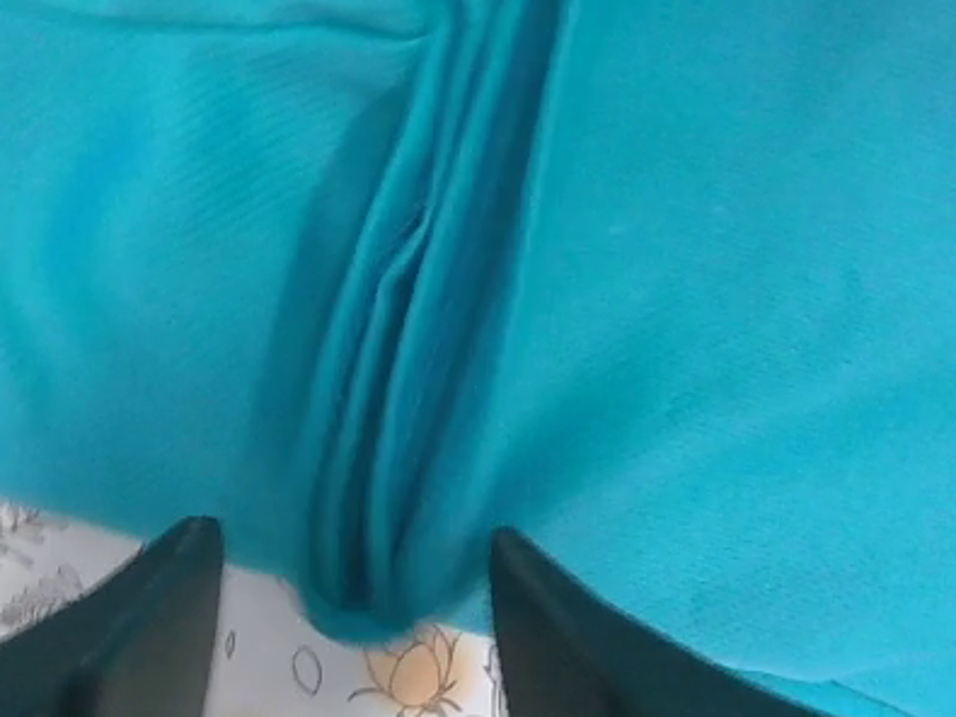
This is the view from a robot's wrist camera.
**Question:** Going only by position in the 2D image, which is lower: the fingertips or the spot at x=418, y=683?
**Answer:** the spot at x=418, y=683

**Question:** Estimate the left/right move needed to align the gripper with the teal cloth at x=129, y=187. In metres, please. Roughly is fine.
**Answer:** 0.03 m to the left

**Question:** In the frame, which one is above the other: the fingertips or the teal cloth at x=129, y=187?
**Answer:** the teal cloth at x=129, y=187

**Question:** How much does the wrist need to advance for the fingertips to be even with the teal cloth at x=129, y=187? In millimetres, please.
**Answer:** 40 mm

